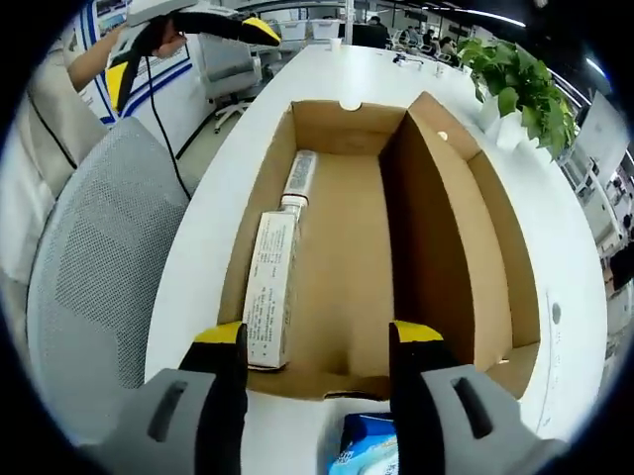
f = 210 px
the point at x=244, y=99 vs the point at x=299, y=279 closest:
The point at x=299, y=279.
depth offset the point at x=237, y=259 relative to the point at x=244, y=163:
-16.5 cm.
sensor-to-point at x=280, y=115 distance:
37.3 cm.
